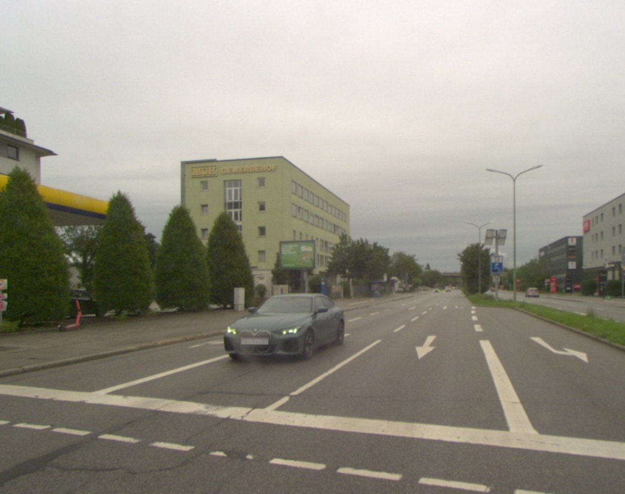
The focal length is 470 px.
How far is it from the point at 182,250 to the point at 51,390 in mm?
17634

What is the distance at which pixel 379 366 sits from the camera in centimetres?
984

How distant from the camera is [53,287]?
16606 millimetres

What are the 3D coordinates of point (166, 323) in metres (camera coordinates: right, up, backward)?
(-6.06, -3.33, -20.59)

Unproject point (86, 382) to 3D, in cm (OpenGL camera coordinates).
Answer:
(-416, -257, -906)

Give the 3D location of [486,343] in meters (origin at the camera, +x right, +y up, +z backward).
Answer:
(5.00, -2.76, -12.88)

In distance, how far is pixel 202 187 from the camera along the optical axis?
69282 mm

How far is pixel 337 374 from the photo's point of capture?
9.07 meters

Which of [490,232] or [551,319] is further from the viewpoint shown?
[490,232]

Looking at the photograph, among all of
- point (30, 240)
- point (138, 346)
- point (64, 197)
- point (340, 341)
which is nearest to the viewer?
point (340, 341)

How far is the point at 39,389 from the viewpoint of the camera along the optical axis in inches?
341

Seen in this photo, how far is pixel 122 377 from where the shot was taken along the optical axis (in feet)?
31.3

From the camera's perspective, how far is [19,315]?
16.1m

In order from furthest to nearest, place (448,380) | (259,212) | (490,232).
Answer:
(259,212)
(490,232)
(448,380)

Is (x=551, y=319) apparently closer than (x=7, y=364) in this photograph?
No

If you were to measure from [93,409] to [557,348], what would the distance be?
10598 millimetres

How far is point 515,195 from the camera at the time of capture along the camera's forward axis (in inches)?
1370

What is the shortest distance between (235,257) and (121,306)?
10431 mm

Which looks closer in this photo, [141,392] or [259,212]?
[141,392]

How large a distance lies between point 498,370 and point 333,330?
463 cm

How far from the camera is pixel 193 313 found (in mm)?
25565

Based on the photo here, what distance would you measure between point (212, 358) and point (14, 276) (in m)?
8.49

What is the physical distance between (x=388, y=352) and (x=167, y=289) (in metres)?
16.6
